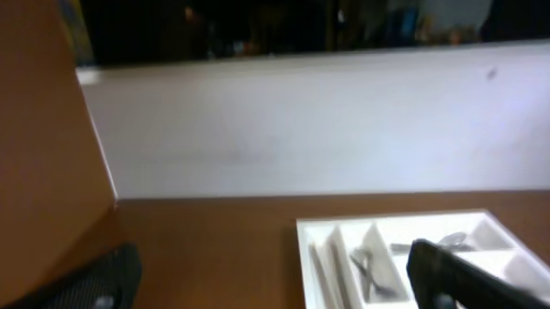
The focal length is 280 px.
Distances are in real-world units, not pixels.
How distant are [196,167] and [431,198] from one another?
668 millimetres

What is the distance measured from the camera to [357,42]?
2.397 feet

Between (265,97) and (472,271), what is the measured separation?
696 mm

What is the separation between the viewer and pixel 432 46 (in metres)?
0.71

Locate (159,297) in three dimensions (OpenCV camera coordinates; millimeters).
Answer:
(-225, 278, 545)

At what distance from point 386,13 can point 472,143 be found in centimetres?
42.1

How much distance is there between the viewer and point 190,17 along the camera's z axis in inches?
28.89

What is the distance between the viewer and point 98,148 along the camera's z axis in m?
0.79

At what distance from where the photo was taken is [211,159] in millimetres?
810

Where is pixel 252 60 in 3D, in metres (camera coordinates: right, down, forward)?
(-0.056, -0.234, 0.703)

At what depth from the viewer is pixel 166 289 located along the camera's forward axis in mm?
561

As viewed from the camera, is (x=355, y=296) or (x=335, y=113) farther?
(x=335, y=113)

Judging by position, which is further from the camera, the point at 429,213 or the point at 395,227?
the point at 429,213

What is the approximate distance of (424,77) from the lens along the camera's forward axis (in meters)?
0.70

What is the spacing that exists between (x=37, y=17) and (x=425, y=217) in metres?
0.96

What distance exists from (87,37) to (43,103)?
0.812ft

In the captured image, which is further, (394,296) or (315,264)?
(315,264)

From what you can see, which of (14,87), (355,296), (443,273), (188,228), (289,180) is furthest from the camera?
(289,180)

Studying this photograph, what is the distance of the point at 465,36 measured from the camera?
2.350 feet

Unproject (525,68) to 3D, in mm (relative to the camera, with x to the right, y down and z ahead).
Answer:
(614, -212, 685)

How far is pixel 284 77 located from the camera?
71.5 centimetres

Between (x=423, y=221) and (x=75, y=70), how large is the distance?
0.92 m

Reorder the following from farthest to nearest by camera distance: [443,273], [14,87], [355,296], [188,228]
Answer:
[188,228]
[14,87]
[355,296]
[443,273]
